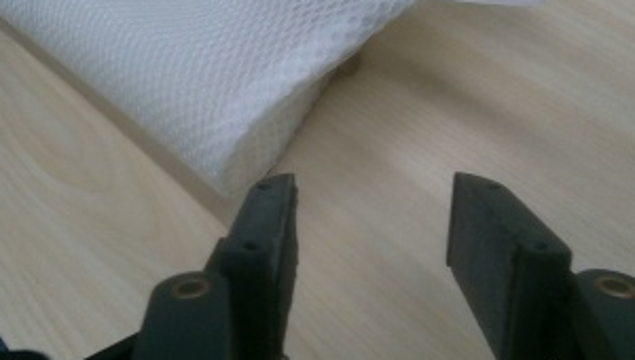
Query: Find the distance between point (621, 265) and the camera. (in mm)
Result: 134 millimetres
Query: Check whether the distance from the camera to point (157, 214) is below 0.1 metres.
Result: No
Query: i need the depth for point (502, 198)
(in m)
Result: 0.087 metres
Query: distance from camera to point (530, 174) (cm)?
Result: 14.7 centimetres
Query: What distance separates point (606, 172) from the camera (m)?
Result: 0.144 metres
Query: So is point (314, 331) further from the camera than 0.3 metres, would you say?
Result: No
